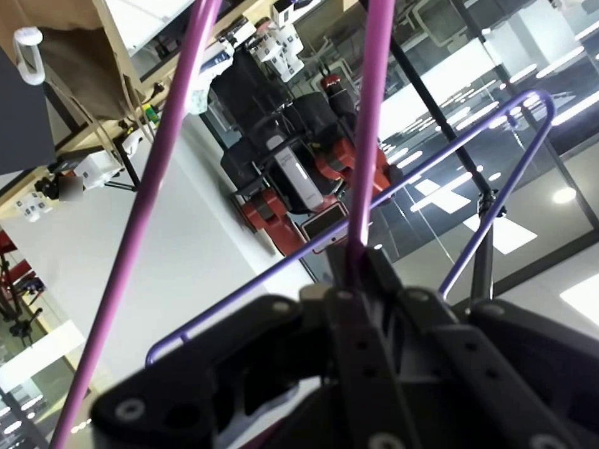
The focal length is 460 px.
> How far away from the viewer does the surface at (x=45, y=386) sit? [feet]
13 feet, roughly.
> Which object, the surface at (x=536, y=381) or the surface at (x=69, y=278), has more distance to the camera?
The surface at (x=69, y=278) is the more distant one.
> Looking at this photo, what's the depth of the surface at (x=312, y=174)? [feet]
8 feet or so.
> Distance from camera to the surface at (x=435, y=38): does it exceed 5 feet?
yes
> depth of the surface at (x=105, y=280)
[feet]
About 8 feet.
